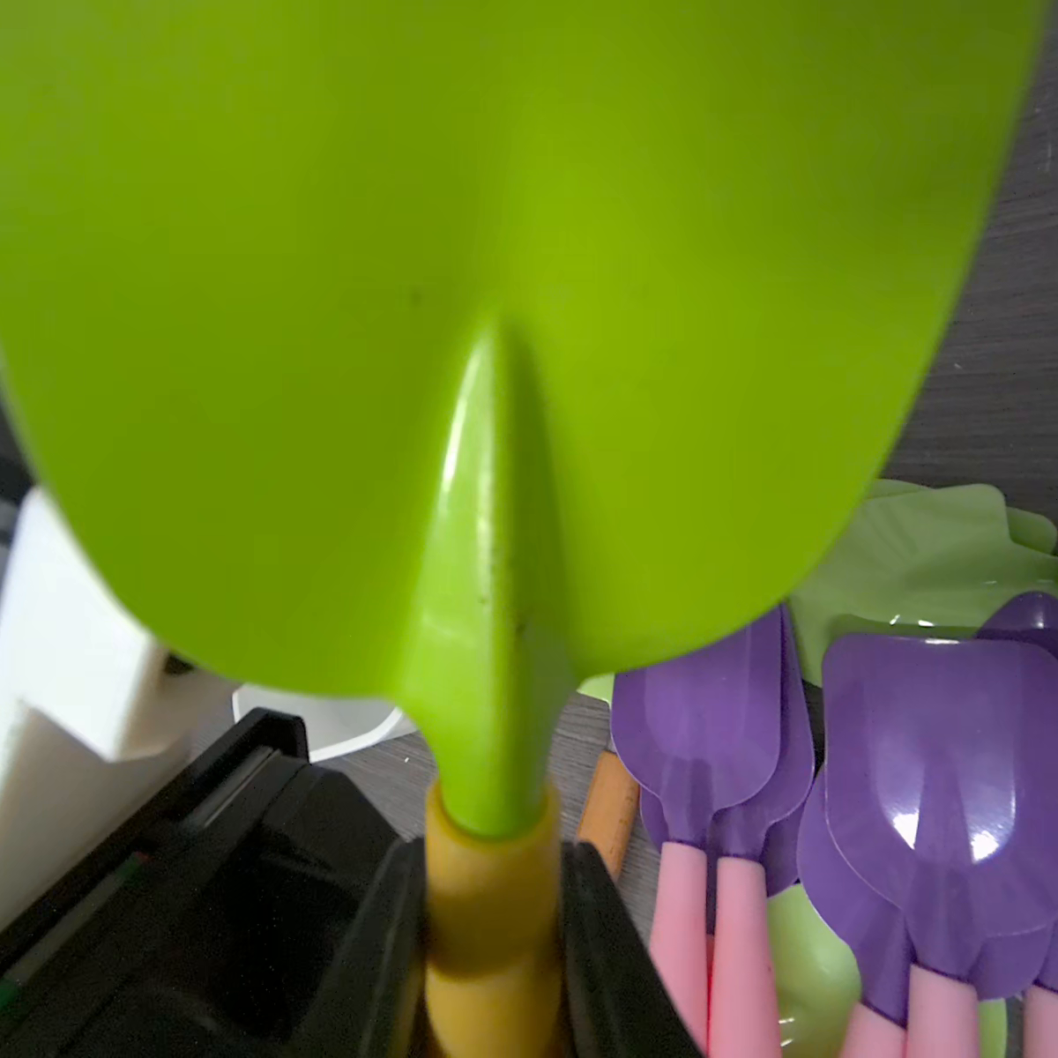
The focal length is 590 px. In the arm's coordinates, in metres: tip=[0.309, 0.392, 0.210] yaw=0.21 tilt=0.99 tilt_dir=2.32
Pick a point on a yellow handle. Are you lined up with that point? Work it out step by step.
Yellow handle: pixel (474, 972)
Where the gripper would land, going straight down: (792, 805)
Gap right in the image ~ 0.013 m (measured in the arm's xy plane; from this camera angle, the point appears left of the landing spot)
Gap up in the image ~ -0.006 m
Image right, in the arm's axes = (cos(yaw), sin(yaw)) = (cos(0.21), sin(0.21)) = (0.978, 0.208)
Image up, in the arm's axes = (-sin(yaw), cos(yaw)) = (-0.208, 0.978)
Move = gap right * image right + gap up * image up = 0.013 * (0.978, 0.208) + (-0.006) * (-0.208, 0.978) = (0.014, -0.003) m
Goal = tip + move = (0.309, 0.392) + (0.014, -0.003) = (0.323, 0.389) m
Length of the move = sqrt(0.014**2 + (-0.003)**2) = 0.014 m
Lined up (within 0.02 m)? 0.014 < 0.02, so yes
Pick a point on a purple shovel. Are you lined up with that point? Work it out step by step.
Purple shovel: pixel (950, 758)
Where the gripper would land, going straight down: (792, 805)
Gap right in the image ~ 0.052 m
Gap up in the image ~ 0.015 m
Image right, in the arm's axes = (cos(yaw), sin(yaw)) = (cos(0.21), sin(0.21)) = (0.978, 0.208)
Image up, in the arm's axes = (-sin(yaw), cos(yaw)) = (-0.208, 0.978)
Move = gap right * image right + gap up * image up = 0.052 * (0.978, 0.208) + 0.015 * (-0.208, 0.978) = (0.048, 0.025) m
Goal = tip + move = (0.309, 0.392) + (0.048, 0.025) = (0.357, 0.417) m
Length of the move = sqrt(0.048**2 + 0.025**2) = 0.054 m
Lined up (within 0.02 m)? 0.054 >= 0.02, so no
